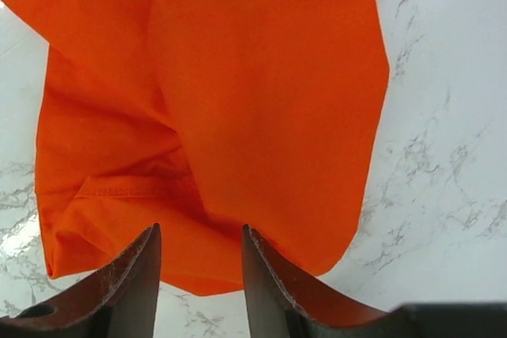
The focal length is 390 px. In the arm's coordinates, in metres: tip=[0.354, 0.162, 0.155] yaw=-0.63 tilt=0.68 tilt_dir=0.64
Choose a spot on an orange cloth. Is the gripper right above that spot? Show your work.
Orange cloth: at (217, 145)
Where the gripper would land: (160, 180)
Error right in the image ~ 0.030 m
Error up in the image ~ 0.027 m
Image right, in the arm's axes = (cos(yaw), sin(yaw)) = (cos(-0.63), sin(-0.63)) = (0.808, -0.589)
Image up, in the arm's axes = (-sin(yaw), cos(yaw)) = (0.589, 0.808)
Move = error right * image right + error up * image up = 0.030 * (0.808, -0.589) + 0.027 * (0.589, 0.808) = (0.040, 0.004) m
New position = tip + move = (0.354, 0.162) + (0.040, 0.004) = (0.394, 0.166) m
Distance to move = sqrt(0.040**2 + 0.004**2) = 0.040 m
Lined up (within 0.02 m)? 0.040 >= 0.02, so no
